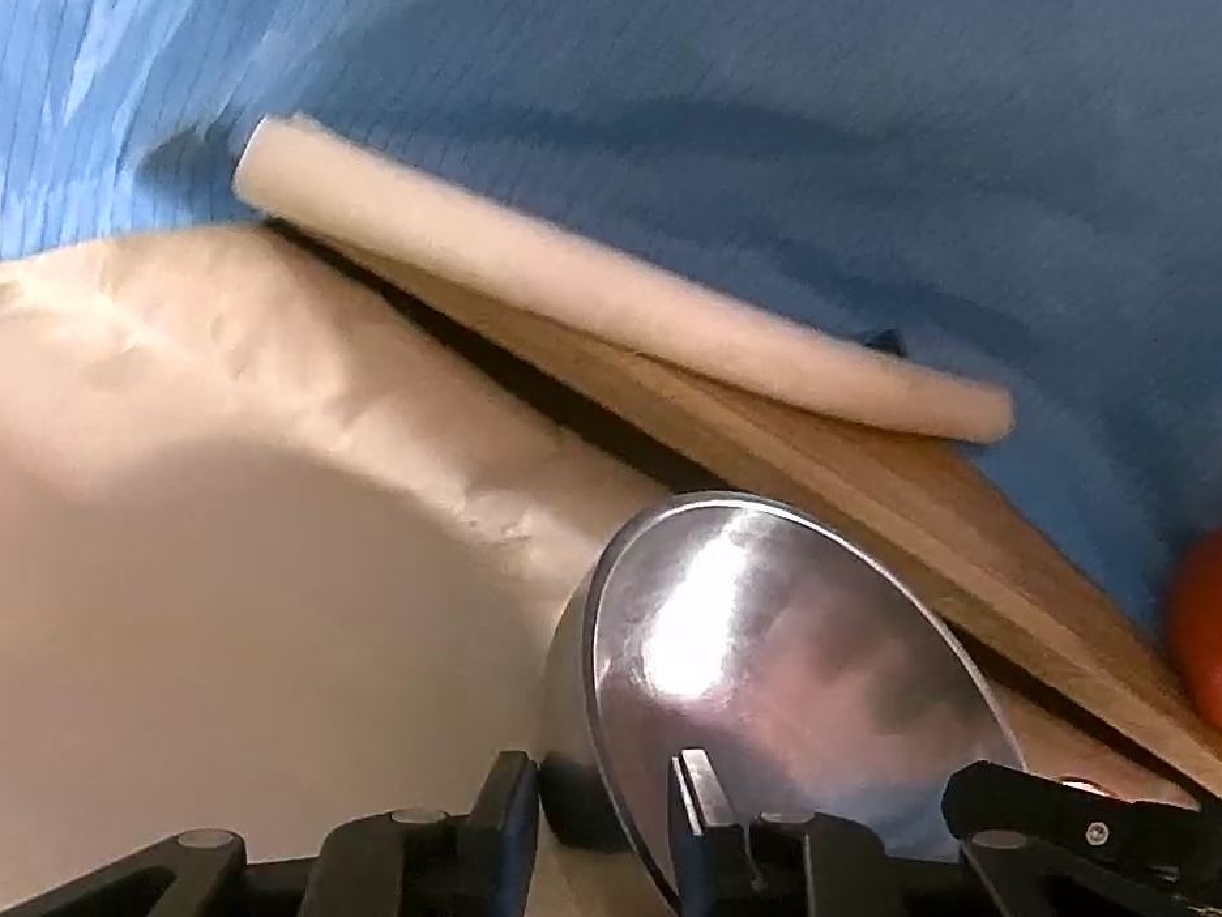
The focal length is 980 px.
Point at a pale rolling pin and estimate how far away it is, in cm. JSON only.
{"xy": [299, 175], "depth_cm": 20.2}
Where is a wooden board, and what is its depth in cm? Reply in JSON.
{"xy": [915, 506], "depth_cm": 26.5}
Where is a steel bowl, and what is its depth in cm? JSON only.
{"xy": [734, 630], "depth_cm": 21.7}
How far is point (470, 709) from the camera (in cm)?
22.9
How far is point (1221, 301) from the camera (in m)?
0.261
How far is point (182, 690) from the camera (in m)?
0.196
